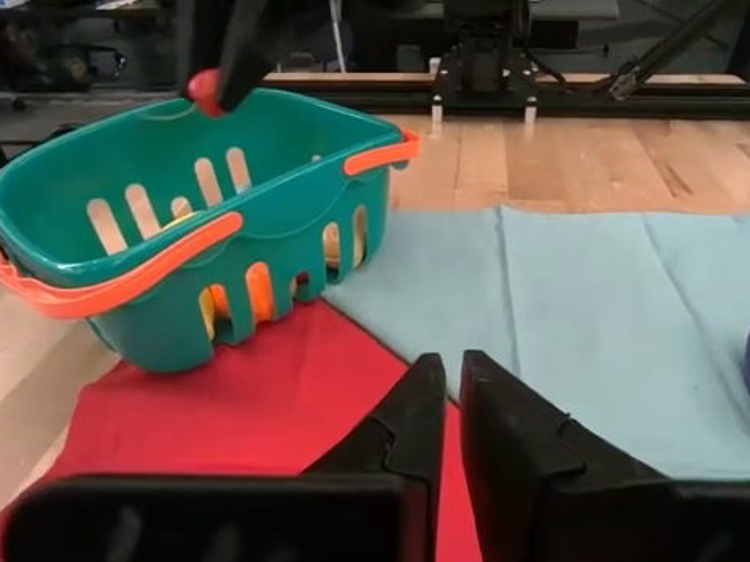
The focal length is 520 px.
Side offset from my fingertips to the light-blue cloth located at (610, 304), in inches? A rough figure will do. Should be 5 in to the right.
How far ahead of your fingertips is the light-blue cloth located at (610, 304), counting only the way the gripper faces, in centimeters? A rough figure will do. Roughly 20 cm.
